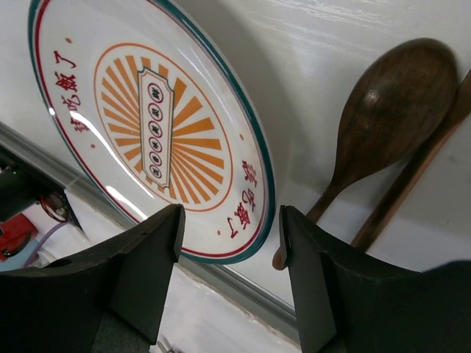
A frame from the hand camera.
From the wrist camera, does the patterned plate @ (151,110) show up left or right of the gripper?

left

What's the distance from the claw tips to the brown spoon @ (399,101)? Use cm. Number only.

9.0

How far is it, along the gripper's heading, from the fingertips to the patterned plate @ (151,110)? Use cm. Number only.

6.9

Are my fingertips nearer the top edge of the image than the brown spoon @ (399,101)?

no

